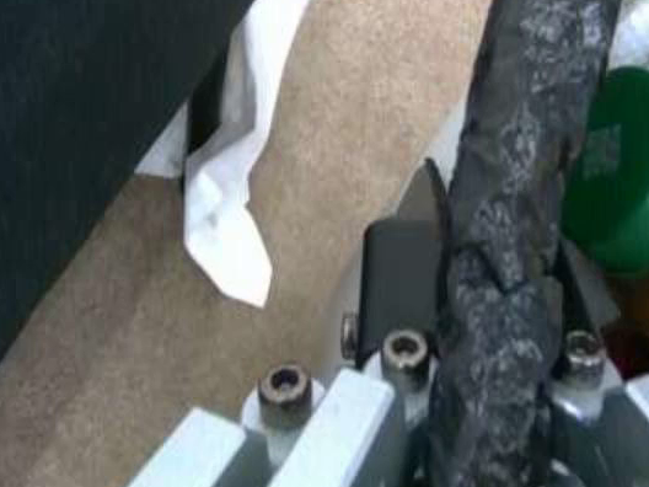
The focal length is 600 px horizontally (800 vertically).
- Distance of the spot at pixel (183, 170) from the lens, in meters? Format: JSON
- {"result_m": 0.483}
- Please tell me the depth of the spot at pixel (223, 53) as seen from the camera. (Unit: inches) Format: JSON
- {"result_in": 15.9}
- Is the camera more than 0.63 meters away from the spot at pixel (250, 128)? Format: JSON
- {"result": false}
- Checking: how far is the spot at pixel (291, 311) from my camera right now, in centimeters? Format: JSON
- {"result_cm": 48.4}
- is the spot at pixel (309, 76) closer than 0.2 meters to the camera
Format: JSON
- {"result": false}
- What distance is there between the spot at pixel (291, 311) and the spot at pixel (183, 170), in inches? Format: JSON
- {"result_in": 4.6}
